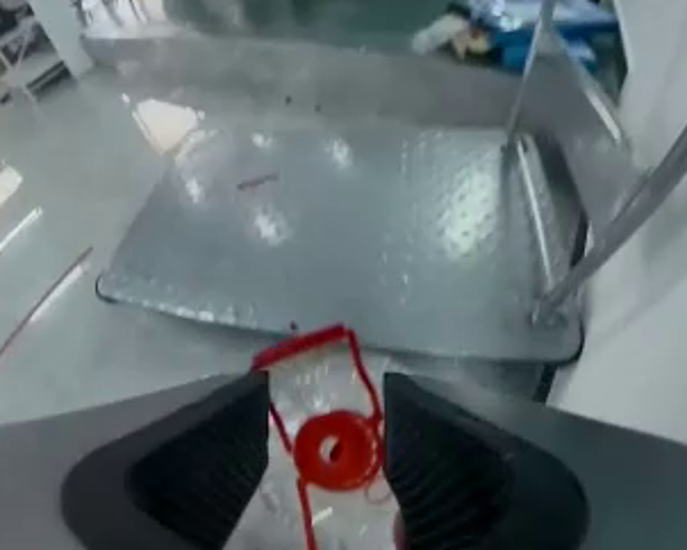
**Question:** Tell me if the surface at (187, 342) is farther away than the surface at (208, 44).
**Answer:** No.

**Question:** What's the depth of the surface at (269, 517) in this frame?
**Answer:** About 60.2 cm.

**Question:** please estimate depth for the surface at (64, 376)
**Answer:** About 88.9 cm.

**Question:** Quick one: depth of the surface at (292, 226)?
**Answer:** About 80.2 cm.

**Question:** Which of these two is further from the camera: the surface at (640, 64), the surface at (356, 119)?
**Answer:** The surface at (356, 119).

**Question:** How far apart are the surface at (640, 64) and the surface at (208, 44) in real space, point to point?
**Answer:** About 173.4 cm.

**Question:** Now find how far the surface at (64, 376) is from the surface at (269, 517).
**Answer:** About 77.4 cm.

